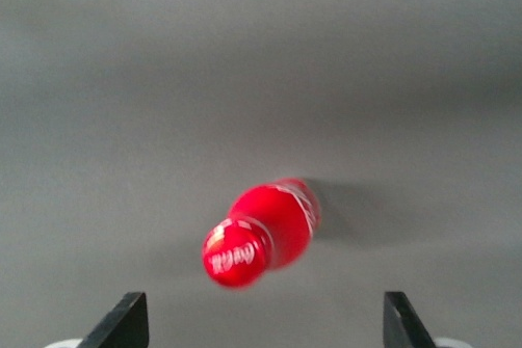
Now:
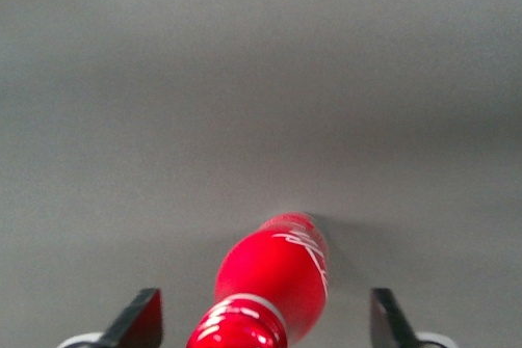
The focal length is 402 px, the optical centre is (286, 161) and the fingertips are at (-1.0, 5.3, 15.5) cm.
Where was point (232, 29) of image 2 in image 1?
[232, 26]
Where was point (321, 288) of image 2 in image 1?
[306, 225]
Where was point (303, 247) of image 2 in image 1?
[292, 195]
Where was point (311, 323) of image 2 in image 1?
[299, 251]
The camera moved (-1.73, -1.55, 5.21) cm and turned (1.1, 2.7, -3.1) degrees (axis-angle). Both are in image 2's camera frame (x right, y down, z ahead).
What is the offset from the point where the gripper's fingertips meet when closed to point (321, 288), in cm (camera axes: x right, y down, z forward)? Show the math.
Match in image 1: (306, 225)
Lens distortion: small
Without the rotation = (306, 225) rotated by (-1.1, -2.7, 3.1) degrees = (283, 233)
Parallax in y = 233 − 288 = -55 px
Pixels from centre = 233 − 161 = 72 px
Depth = (focal length × move down − pixels from centre × move ahead) / parallax = (402 × (-1.55) − 72 × 5.21) / (-55) = (-623.1 − 375.12) / (-55) = -998.22 / (-55) = 18.1 cm
Right of the camera = (x − centre x) × depth / focal length = (321 − 286) × 18.1 / 402 = 1.6 cm
Down from the camera = (y − centre y) × depth / focal length = (288 − 161) × 18.1 / 402 = 5.7 cm
Offset = (right, down, depth) − fingertips = (1.6, 5.7, 18.1) − (-1.0, 5.3, 15.5) = (2.6, 0.4, 2.6) cm
Between the fingers? no
